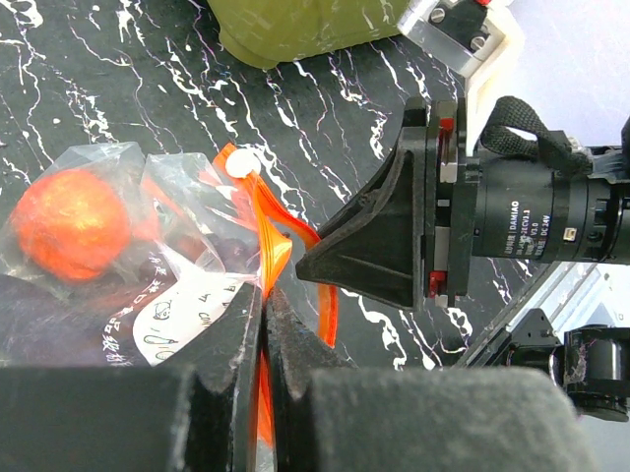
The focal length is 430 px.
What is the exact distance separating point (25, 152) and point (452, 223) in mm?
320

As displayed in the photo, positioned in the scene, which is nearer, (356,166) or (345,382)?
(345,382)

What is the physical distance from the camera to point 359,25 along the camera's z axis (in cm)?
46.2

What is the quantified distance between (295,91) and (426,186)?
1.040ft

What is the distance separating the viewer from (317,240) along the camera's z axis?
0.892 feet

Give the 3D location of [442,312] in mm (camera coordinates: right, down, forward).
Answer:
(148, 90, 518)

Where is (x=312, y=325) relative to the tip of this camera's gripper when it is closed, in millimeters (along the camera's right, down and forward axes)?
(15, 68, 273)

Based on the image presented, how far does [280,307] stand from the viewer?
0.119 metres

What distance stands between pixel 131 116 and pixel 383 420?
0.399m

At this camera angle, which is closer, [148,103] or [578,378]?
[148,103]

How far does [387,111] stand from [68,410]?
0.564 metres

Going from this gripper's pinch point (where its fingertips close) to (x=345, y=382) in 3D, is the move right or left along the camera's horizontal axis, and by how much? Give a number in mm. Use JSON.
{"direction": "right", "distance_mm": 21}

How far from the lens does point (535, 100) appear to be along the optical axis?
663 mm

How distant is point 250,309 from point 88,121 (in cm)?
31.7

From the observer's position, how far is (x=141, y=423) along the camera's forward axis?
3.3 cm

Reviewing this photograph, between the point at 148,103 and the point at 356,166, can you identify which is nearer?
the point at 148,103

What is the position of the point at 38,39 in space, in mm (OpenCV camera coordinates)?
(-238, -170, 342)

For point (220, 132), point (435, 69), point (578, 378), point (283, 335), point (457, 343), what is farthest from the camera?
point (435, 69)

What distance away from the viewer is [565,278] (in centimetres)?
67.2

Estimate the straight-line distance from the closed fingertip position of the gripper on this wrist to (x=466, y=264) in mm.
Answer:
116

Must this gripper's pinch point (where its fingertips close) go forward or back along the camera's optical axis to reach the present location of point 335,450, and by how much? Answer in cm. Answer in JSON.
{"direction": "back", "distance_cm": 11.6}

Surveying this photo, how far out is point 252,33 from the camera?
0.412 metres

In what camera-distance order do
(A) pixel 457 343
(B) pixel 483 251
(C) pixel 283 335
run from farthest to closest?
(A) pixel 457 343 → (B) pixel 483 251 → (C) pixel 283 335

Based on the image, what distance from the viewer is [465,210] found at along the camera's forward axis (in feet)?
0.664

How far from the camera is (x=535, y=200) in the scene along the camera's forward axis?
20.6cm

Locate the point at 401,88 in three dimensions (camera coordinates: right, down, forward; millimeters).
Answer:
(113, -197, 582)

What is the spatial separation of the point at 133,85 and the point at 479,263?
0.464 m
